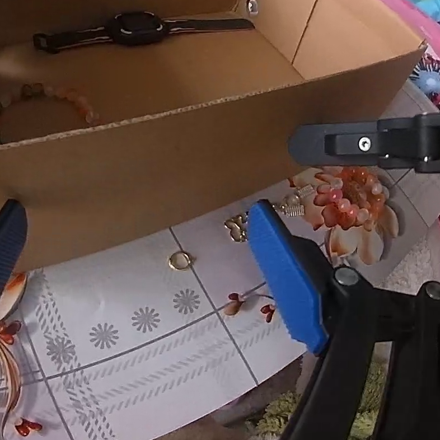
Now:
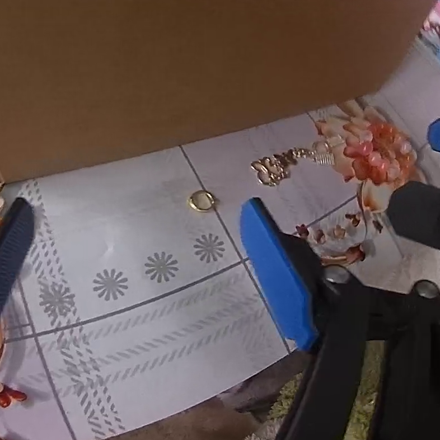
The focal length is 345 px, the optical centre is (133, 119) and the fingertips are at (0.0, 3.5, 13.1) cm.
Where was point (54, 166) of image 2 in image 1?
[55, 258]
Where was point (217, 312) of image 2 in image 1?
[193, 354]
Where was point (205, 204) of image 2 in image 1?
[183, 263]
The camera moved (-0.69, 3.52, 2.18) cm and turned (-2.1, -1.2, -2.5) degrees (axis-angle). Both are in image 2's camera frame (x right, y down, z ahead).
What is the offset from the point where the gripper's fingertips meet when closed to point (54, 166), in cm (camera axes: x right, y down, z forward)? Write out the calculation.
Match in image 1: (55, 258)
Lens distortion: too large to triangulate
Estimated depth ≈ 15.9 cm
Right of the camera = (x - centre x) × depth / focal length = (54 - 133) × 15.9 / 345 = -3.6 cm
Down from the camera = (y - centre y) × depth / focal length = (166 - 119) × 15.9 / 345 = 2.2 cm
From the fingertips = (right, down, depth) - fingertips = (-3.6, 2.2, 15.9) - (0.0, 3.5, 13.1) = (-3.6, -1.3, 2.8) cm
Between the fingers? no
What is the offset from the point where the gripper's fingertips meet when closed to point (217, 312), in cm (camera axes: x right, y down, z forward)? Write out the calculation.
Match in image 1: (193, 354)
Lens distortion: too large to triangulate
Estimated depth ≈ 12.8 cm
Right of the camera ≈ 3.6 cm
Down from the camera ≈ 8.3 cm
From the fingertips = (right, down, depth) - fingertips = (3.6, 8.3, 12.8) - (0.0, 3.5, 13.1) = (3.6, 4.8, -0.3) cm
Between the fingers? no
